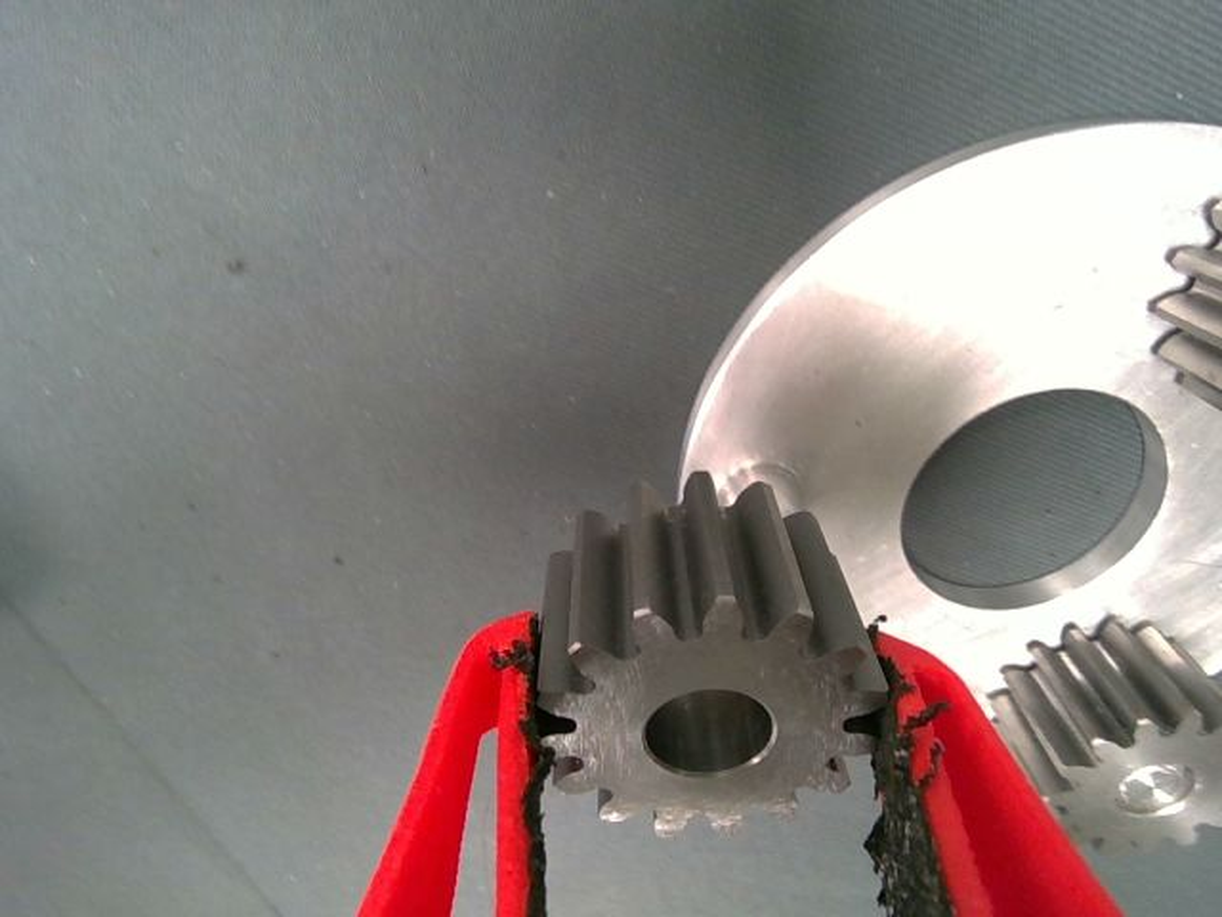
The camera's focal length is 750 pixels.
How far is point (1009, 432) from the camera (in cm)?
14.7
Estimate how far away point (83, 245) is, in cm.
12.9
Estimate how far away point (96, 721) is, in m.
0.187
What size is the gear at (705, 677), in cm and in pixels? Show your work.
True size ≈ 4.1 cm
Edge pixels: (656, 495), (742, 812)
Size in the image = √((742 − 656)² + (812 − 495)²) = 328 px
